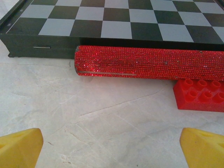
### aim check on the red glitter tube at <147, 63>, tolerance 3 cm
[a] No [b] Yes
a

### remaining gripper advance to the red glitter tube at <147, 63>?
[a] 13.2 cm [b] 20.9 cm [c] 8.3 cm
c

